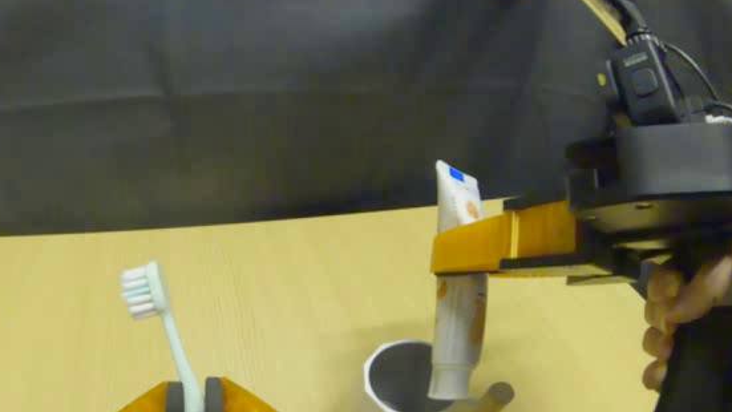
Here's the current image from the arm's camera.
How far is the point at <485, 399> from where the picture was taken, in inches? 14 inches
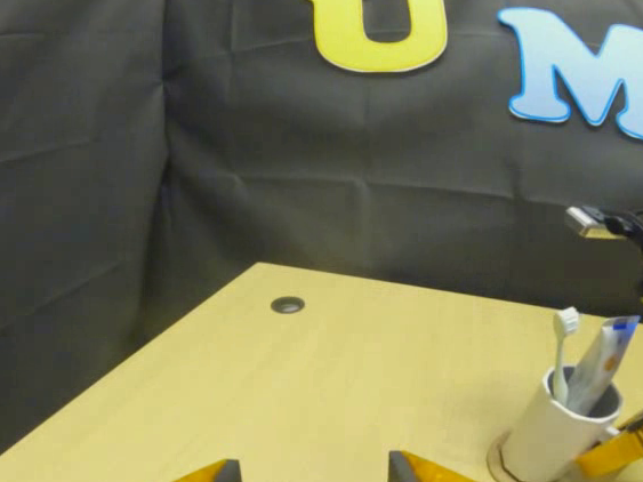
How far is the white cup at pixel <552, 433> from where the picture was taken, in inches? 9 inches
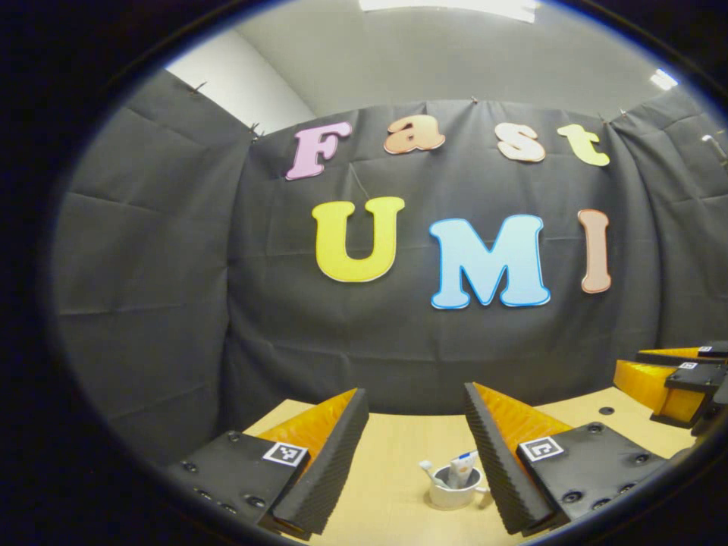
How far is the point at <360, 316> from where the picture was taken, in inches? 32 inches
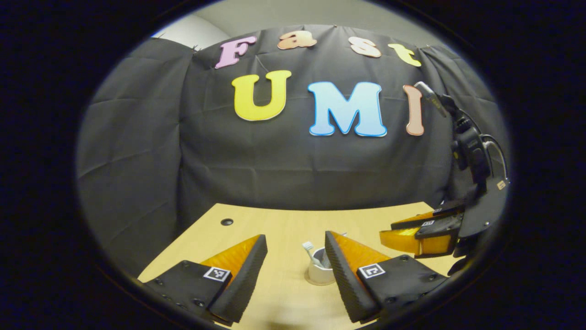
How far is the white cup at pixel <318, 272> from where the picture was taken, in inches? 10 inches
